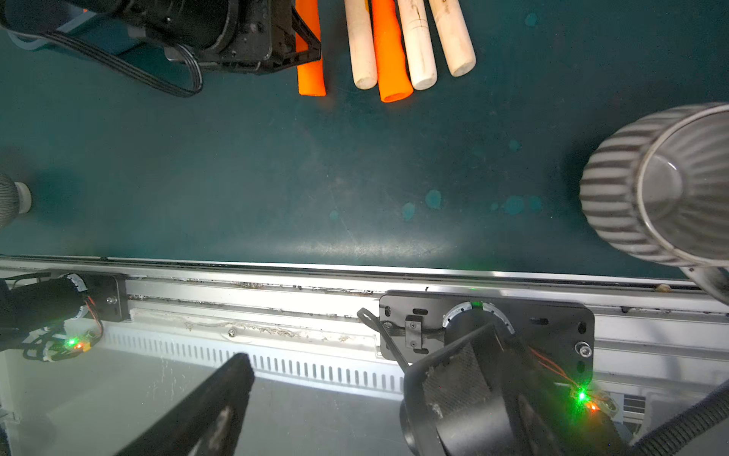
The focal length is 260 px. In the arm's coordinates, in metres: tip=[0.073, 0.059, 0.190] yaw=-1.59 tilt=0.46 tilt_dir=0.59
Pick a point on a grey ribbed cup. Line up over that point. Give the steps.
Grey ribbed cup: pixel (631, 198)
Where the gripper would land: (414, 262)
Gap right in the image ≈ 0.145 m
Gap up in the image ≈ 0.063 m
Image right, in the arm's axes = (cos(yaw), sin(yaw)) = (cos(-1.59), sin(-1.59)) = (-0.019, -1.000)
Image up, in the arm's axes = (-sin(yaw), cos(yaw)) = (1.000, -0.019)
Move = gap right × image right + gap up × image up = 0.145 × (-0.019, -1.000) + 0.063 × (1.000, -0.019) = (0.060, -0.146) m
Goal = tip + move = (0.073, 0.059) + (0.060, -0.146) = (0.133, -0.087) m
Distance to move = √(0.060² + (-0.146)²) = 0.158 m
Already lined up (within 0.02 m)? 0.158 ≥ 0.02, so no
